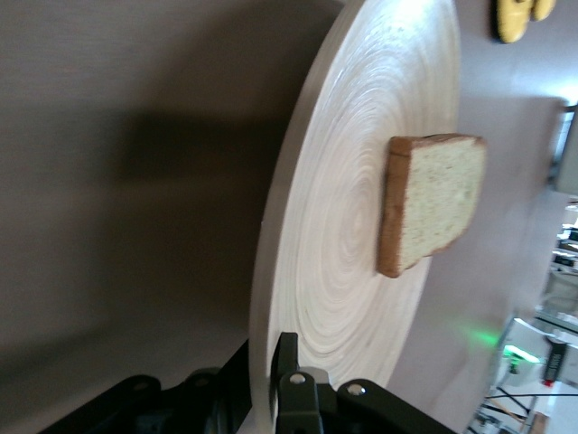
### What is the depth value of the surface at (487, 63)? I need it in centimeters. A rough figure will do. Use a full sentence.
Relative to the camera, the surface at (487, 63) sits at a depth of 42cm.

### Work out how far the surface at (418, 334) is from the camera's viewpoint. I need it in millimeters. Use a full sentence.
The camera is separated from the surface at (418, 334) by 480mm.

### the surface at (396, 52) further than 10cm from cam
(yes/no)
yes

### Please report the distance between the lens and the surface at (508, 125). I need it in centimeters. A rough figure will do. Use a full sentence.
Along the camera's viewing axis, the surface at (508, 125) is 55cm out.

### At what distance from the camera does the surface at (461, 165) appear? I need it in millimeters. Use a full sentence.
The surface at (461, 165) has a depth from the camera of 278mm.

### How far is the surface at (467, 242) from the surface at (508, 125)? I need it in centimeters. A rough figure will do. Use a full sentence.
The direct distance between the surface at (467, 242) and the surface at (508, 125) works out to 20cm.

